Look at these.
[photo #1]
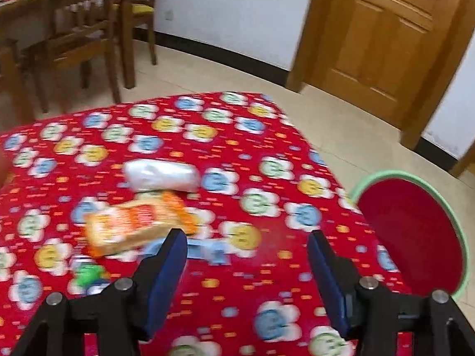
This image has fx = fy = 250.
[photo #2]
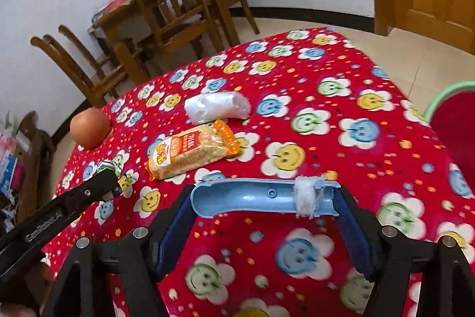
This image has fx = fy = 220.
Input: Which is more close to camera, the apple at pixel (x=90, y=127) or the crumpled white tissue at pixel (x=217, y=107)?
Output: the crumpled white tissue
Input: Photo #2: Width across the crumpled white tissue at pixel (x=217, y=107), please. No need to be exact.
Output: about 1 inch
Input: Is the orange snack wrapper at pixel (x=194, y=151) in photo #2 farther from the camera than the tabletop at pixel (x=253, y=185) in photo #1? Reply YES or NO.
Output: NO
